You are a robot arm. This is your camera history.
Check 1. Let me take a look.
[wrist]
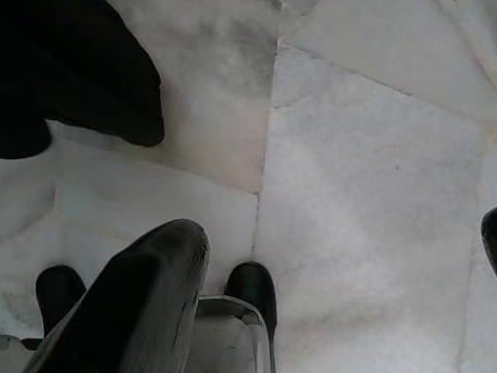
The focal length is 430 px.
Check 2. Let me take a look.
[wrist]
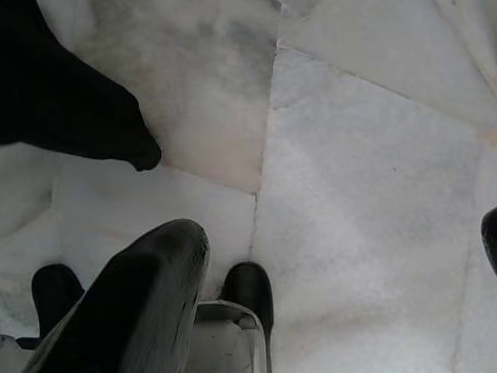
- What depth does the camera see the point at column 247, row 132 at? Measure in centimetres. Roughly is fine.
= 63
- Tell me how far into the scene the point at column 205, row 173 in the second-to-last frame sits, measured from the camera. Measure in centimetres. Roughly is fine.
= 63
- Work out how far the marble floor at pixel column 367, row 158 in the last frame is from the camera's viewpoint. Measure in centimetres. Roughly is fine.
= 62
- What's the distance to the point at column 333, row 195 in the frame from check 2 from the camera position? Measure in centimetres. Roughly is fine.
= 62
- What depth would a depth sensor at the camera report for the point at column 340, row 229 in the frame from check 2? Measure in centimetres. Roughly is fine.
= 62
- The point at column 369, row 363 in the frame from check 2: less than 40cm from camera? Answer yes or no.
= no
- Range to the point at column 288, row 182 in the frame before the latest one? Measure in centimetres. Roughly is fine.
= 62
